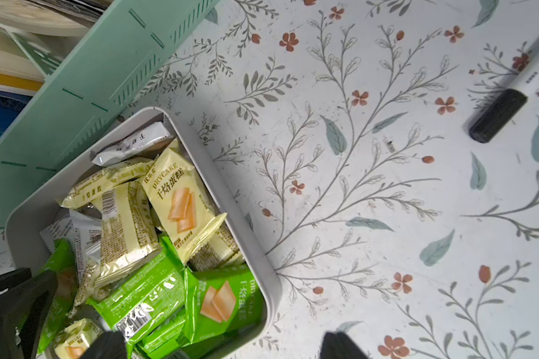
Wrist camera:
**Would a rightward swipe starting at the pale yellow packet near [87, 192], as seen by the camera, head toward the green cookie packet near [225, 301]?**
yes

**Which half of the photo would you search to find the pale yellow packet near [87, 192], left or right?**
left

